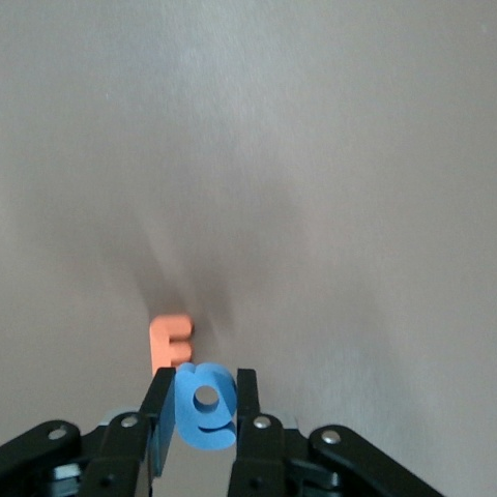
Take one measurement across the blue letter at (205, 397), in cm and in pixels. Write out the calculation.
Actual size ≈ 3.1 cm
Endpoints: (205, 362), (205, 449)
Apparent size = 449 - 362 = 87 px
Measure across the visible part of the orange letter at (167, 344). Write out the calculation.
Actual size ≈ 2.0 cm
Endpoints: (151, 345), (191, 343)
Apparent size = sqrt((191 - 151)^2 + (345 - 343)^2) = 40 px
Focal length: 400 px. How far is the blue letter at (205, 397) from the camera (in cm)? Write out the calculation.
Depth = focal length * actual size / apparent size = 400 * 3.1 / 87 = 14.3 cm
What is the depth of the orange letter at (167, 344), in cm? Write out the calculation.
Depth = focal length * actual size / apparent size = 400 * 2.0 / 40 = 20.0 cm
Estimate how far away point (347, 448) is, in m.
0.104
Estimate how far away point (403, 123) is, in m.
0.182
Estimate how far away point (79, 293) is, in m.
0.201
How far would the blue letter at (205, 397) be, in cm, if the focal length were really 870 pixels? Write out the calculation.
Depth = focal length * actual size / apparent size = 870 * 3.1 / 87 = 31.0 cm
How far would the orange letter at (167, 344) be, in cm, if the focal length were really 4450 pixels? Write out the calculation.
Depth = focal length * actual size / apparent size = 4450 * 2.0 / 40 = 222.5 cm
